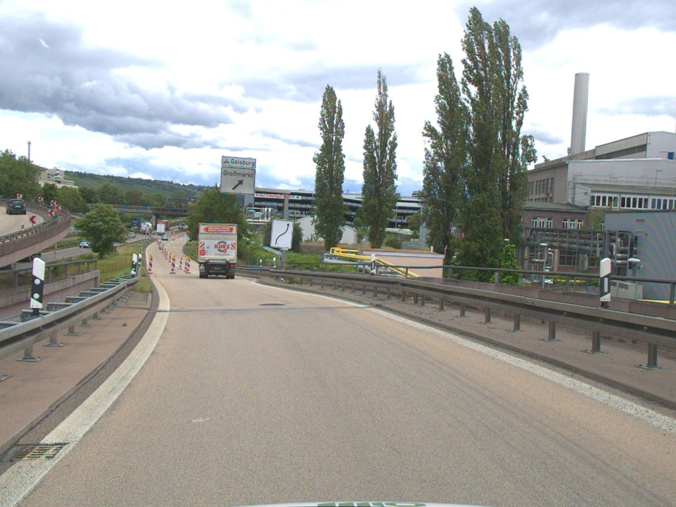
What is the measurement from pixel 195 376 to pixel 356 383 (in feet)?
6.65

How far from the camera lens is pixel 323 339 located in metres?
11.7

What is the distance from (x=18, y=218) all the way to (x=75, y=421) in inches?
2736

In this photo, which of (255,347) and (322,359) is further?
(255,347)

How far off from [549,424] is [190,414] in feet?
10.7

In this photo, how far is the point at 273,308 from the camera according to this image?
58.5 feet

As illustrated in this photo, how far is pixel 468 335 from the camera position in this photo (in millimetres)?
12231

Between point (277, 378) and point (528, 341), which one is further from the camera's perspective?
point (528, 341)

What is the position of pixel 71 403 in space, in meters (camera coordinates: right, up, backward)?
(-2.72, -1.45, -6.95)

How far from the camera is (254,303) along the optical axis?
1939cm

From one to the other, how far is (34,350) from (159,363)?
5.20 ft

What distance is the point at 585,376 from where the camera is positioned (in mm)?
8188

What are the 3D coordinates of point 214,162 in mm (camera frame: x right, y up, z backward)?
(-9912, 6936, -54665)

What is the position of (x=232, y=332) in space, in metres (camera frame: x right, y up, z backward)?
(-2.00, -1.42, -12.91)

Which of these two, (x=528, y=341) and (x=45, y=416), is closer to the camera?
(x=45, y=416)

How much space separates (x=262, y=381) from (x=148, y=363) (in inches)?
81.4

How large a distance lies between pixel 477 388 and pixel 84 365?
4861 mm

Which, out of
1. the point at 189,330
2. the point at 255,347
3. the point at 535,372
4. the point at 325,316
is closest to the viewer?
the point at 535,372

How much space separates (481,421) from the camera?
6174mm

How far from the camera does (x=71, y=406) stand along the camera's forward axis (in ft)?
22.7

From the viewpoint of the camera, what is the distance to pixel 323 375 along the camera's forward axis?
8429 millimetres

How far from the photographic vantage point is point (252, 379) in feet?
26.6

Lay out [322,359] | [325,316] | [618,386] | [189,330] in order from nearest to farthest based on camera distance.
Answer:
[618,386] → [322,359] → [189,330] → [325,316]
